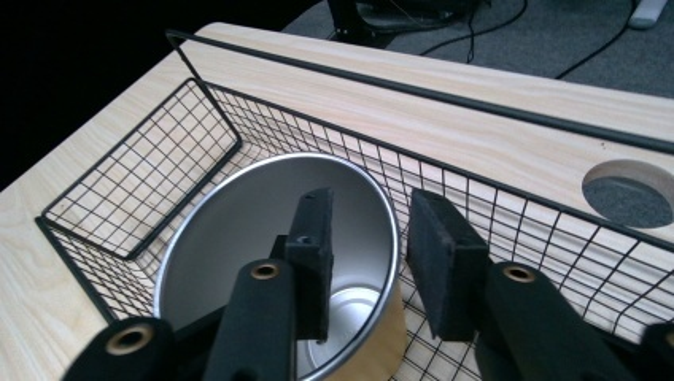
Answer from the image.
What is the distance between the camera and the cup at (263, 215)?
(A) 8 centimetres (B) 5 centimetres (C) 28 centimetres (D) 15 centimetres
(D) 15 centimetres
how far apart the cup at (263, 215) and the surface at (293, 107)
(A) 21 centimetres (B) 46 centimetres
(A) 21 centimetres
How far does the camera sit from the surface at (652, 243)?
(A) 23 centimetres (B) 12 centimetres
(B) 12 centimetres
How far is the surface at (501, 251) to the surface at (263, 129)?
(A) 2 centimetres (B) 11 centimetres (C) 5 centimetres (D) 23 centimetres
(D) 23 centimetres
